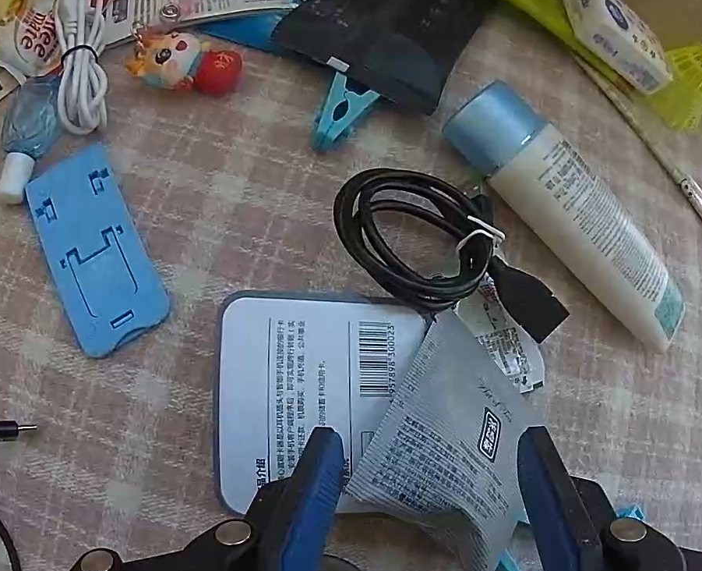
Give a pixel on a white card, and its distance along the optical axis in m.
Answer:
[282,376], 0.130 m

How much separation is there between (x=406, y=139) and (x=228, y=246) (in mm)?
83

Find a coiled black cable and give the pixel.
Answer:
(407, 236)

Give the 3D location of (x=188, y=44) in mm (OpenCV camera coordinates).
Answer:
(-66, -92, 161)

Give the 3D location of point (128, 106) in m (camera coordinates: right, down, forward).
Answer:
(-0.091, -0.071, 0.168)

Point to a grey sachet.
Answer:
(451, 448)

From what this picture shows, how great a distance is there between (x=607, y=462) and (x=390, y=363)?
10.8cm

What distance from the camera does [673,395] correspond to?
18.2 centimetres

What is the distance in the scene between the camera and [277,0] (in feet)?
0.619

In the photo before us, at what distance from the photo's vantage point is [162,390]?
0.471 feet

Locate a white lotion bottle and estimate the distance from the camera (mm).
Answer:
(583, 220), 165 mm

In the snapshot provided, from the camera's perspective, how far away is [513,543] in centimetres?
14.9

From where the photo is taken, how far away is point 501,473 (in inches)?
5.30

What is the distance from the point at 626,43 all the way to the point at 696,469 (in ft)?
0.729

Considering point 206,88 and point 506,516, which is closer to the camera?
point 506,516

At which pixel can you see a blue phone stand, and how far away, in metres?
(97,251), 0.146 metres

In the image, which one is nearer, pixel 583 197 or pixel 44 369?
pixel 44 369

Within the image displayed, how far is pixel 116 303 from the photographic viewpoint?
0.144m

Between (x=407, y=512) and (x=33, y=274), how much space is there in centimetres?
14.7

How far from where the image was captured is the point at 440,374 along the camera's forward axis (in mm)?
141

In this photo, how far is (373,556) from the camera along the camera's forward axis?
0.140m

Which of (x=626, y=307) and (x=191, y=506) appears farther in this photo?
(x=626, y=307)
